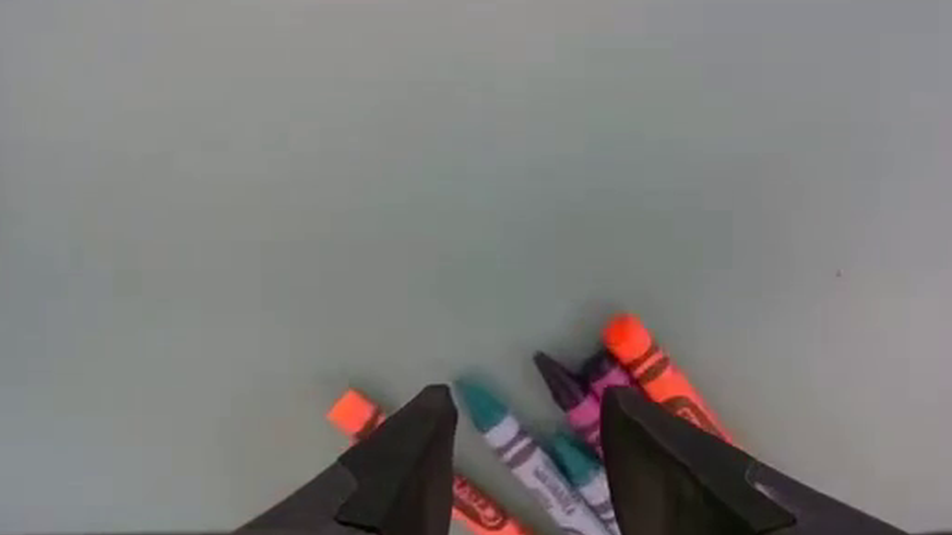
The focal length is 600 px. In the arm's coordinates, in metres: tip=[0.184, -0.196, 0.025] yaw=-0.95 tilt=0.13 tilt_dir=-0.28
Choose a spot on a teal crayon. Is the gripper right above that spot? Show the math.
Teal crayon: pixel (502, 438)
Going straight down, the gripper lands at: (511, 379)
Offset right in the picture ≈ -0.002 m
Offset up in the picture ≈ -0.013 m
Picture right, in the arm's axes = (cos(yaw), sin(yaw)) = (cos(-0.95), sin(-0.95)) = (0.582, -0.813)
Picture up, in the arm's axes = (-sin(yaw), cos(yaw)) = (0.813, 0.582)
Move = offset right × picture right + offset up × picture up = -0.002 × (0.582, -0.813) + (-0.013) × (0.813, 0.582) = (-0.012, -0.006) m
Target = tip + move = (0.184, -0.196) + (-0.012, -0.006) = (0.172, -0.202) m
Length of the move = √((-0.012)² + (-0.006)²) = 0.013 m
Lined up (within 0.02 m)? 0.013 < 0.02, so yes
